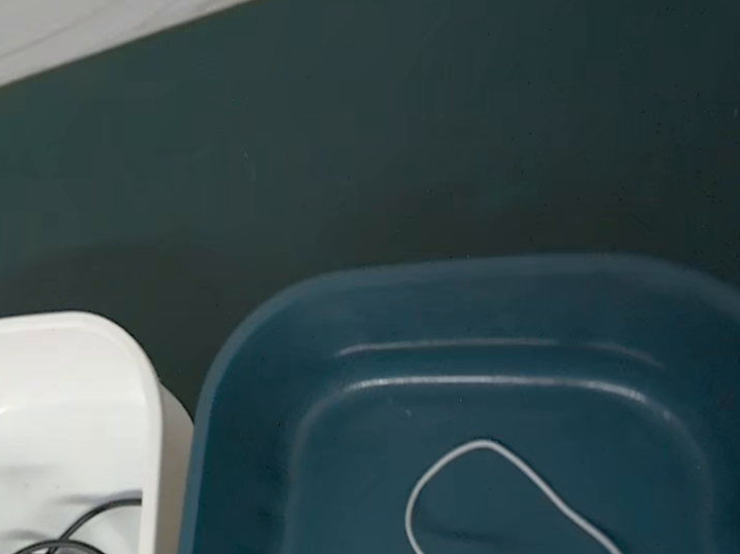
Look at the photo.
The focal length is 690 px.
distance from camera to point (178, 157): 354 millimetres
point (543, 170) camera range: 308 millimetres
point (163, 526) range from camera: 215 millimetres
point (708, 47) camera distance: 316 millimetres
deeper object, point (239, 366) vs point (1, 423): Point (1, 423)
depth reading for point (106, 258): 339 millimetres
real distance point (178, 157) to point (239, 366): 159 millimetres
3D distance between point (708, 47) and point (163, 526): 260 millimetres
